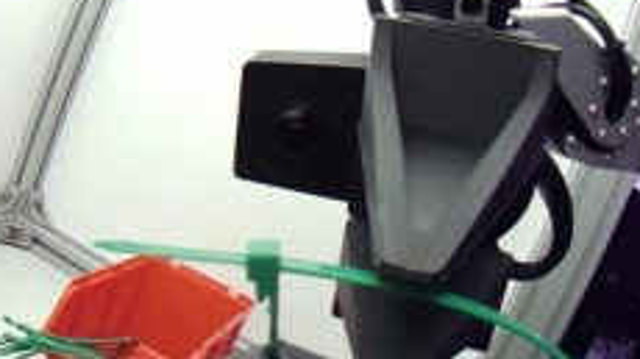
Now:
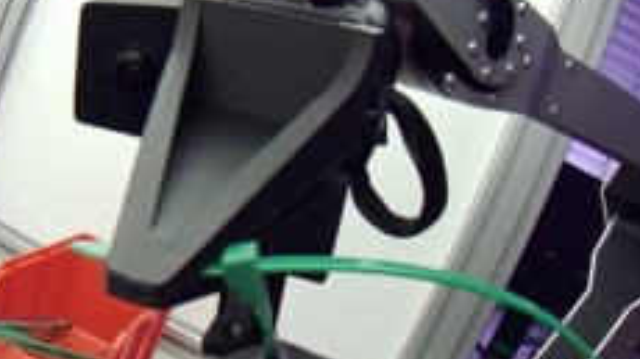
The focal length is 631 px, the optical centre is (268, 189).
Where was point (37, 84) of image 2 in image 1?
[109, 100]
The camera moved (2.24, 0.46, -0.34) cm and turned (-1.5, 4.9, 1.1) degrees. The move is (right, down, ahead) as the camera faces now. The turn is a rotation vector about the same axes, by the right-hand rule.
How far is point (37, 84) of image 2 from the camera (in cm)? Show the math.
In image 1: (109, 100)
Lens distortion: too large to triangulate
Estimated depth ≈ 87.7 cm
